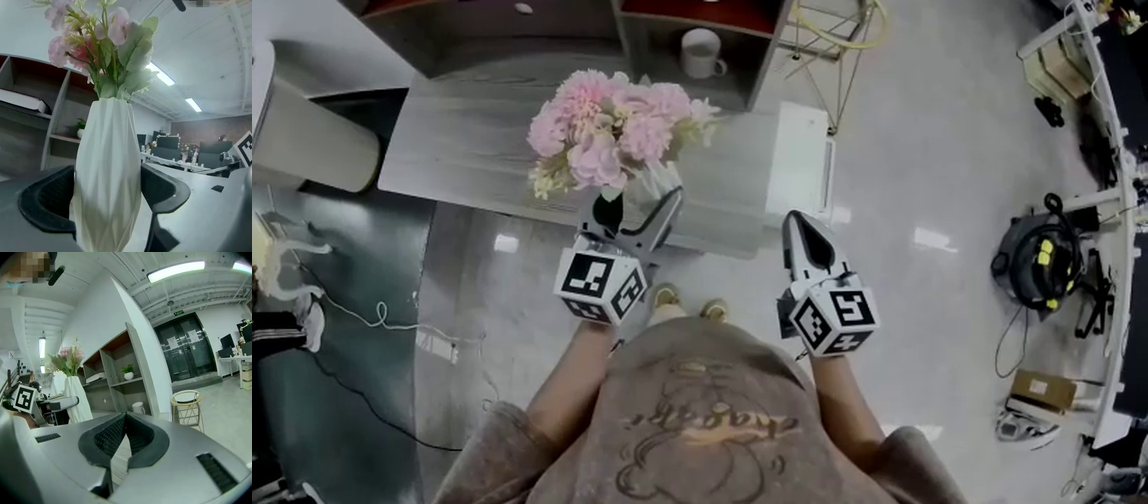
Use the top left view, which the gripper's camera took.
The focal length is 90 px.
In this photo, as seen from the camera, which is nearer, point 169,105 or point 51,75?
point 51,75

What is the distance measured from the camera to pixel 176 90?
288.3 centimetres

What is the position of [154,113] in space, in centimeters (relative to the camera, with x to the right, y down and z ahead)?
(139.8, -60.0, 455.7)

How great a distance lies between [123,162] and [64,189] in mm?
64

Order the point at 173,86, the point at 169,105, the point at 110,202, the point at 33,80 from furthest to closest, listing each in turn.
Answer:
the point at 169,105 → the point at 173,86 → the point at 33,80 → the point at 110,202

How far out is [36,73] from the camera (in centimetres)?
27.5

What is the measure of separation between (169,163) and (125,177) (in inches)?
93.14

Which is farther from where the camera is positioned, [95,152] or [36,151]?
[36,151]

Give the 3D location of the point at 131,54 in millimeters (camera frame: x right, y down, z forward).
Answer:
(10, -82, 90)

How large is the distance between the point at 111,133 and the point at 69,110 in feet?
1.386

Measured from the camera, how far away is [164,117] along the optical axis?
16.579 feet

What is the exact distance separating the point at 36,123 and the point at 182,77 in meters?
3.170

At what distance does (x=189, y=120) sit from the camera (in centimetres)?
443.1

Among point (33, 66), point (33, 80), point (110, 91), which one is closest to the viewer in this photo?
point (110, 91)

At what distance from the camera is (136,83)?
109mm

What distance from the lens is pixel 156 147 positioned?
2520 mm

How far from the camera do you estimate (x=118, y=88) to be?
4.02 inches

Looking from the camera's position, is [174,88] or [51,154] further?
[174,88]

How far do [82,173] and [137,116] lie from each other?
392.3 centimetres

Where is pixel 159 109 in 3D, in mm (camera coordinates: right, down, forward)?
(1667, -800, 4504)

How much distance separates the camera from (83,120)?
37.3cm

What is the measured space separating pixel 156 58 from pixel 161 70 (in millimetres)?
481

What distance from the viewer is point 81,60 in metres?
0.088
